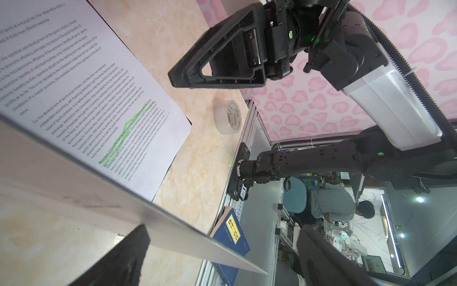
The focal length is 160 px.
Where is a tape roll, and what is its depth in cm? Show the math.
Position in the image: (227, 114)
Edge pixels: (223, 104), (232, 133)
Size in pixels = √((232 − 223)² + (133 − 104)²) = 30 px
True size ≈ 8.8 cm
Depth = focal length × true size ÷ size in pixels = 160 × 8.8 ÷ 30 = 46.9 cm
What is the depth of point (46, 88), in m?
0.207
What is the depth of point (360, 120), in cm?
65.6
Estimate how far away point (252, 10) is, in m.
0.136
